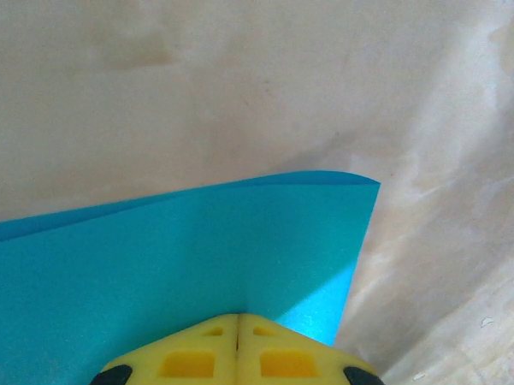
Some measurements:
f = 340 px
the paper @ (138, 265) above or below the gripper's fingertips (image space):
above
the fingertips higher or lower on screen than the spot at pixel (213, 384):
higher
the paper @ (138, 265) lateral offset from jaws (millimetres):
20 left
